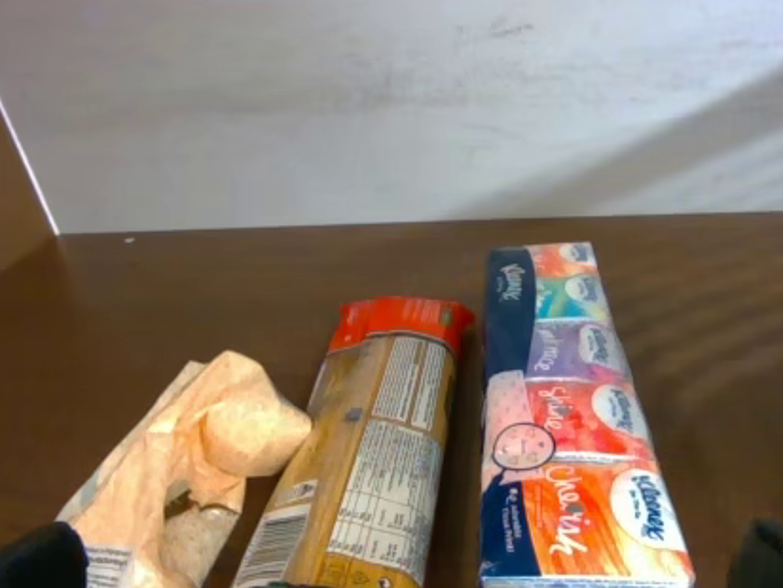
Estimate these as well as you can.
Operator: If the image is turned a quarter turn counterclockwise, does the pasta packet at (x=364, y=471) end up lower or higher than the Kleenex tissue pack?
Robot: lower
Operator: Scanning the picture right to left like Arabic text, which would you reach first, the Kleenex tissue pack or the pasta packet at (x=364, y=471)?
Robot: the Kleenex tissue pack
